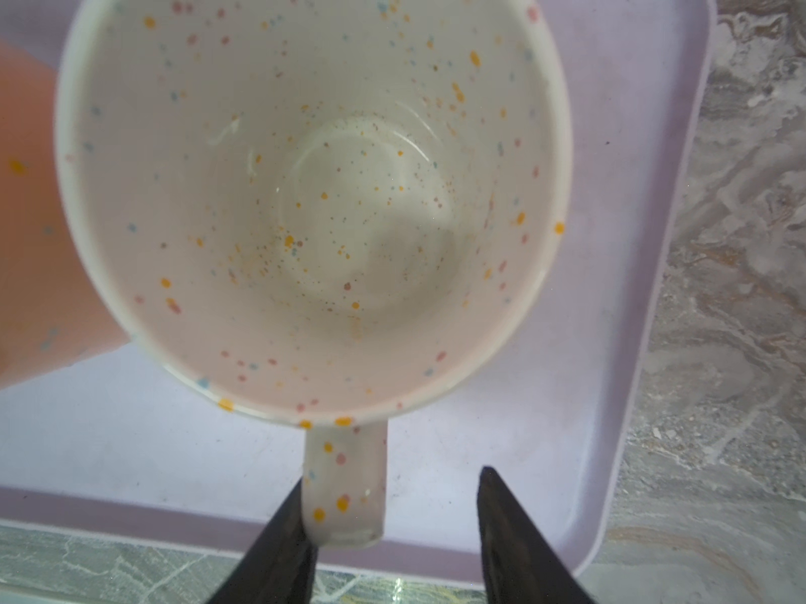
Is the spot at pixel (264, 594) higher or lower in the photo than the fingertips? lower
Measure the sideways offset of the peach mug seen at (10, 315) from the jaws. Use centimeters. left: 7.8
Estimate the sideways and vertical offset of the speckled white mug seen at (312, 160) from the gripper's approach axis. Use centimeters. left: 3.5 and up: 7.2
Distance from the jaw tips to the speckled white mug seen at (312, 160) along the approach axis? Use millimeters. 85
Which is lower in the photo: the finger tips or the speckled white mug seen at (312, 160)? the finger tips
